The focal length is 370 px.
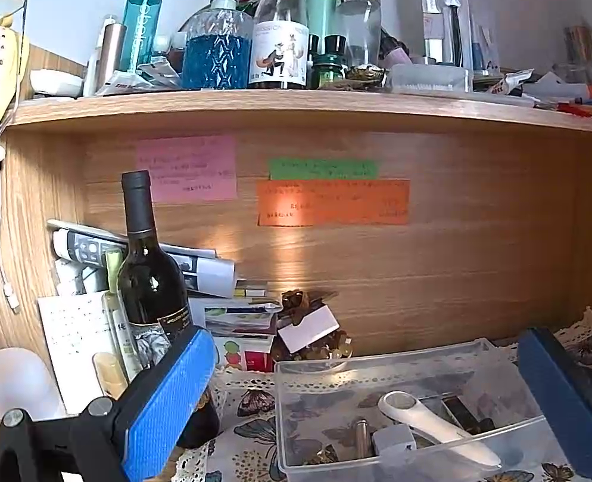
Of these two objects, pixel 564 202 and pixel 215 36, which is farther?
pixel 564 202

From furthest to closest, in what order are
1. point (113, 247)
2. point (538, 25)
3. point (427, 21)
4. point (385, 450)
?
point (538, 25), point (427, 21), point (113, 247), point (385, 450)

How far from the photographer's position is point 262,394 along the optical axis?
1.349 feet

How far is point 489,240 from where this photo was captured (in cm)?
50.2

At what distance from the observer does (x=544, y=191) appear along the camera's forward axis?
48.3 centimetres

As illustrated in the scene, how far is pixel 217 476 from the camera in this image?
30.4cm

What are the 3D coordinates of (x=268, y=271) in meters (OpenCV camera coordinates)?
(-0.039, 0.042, 0.507)

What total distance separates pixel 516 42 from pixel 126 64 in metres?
0.560

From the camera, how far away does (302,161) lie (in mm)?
473

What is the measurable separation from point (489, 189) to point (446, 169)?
7.8cm

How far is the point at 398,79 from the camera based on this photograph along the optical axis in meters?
0.241

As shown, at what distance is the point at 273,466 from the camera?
31.7 cm

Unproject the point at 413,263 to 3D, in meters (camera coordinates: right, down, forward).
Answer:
(0.168, 0.034, 0.508)

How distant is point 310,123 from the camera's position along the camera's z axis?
1.216 ft

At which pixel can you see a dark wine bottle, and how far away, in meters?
(149, 280), 0.315 meters

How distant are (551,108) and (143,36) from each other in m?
0.426

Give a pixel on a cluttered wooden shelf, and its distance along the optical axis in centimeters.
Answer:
[330,107], 25.5 centimeters

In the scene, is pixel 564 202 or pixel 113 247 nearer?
pixel 113 247

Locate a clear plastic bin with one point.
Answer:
(402, 429)

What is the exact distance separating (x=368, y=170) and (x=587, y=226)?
380mm
